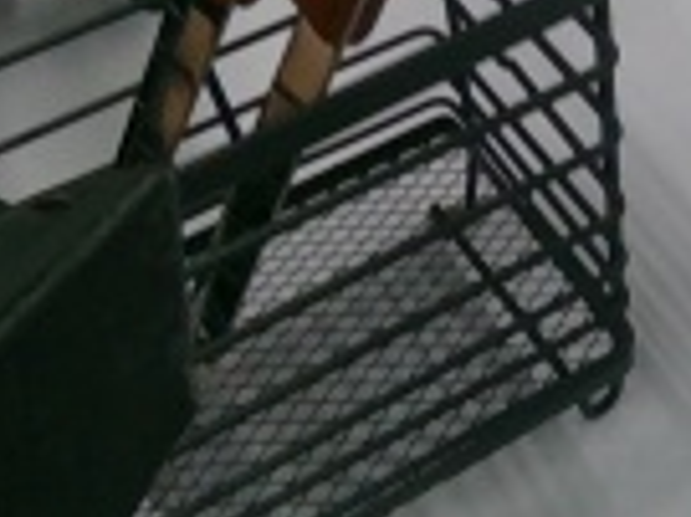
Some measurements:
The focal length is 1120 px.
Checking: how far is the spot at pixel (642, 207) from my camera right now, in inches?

10.8 in or so.

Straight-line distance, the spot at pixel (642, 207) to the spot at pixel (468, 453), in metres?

Approximately 0.091 m.

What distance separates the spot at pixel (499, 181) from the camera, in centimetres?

Close to 27.7 cm.

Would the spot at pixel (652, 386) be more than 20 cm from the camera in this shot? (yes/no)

yes

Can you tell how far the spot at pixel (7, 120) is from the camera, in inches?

13.5 in.

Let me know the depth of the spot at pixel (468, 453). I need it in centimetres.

21.5 cm.

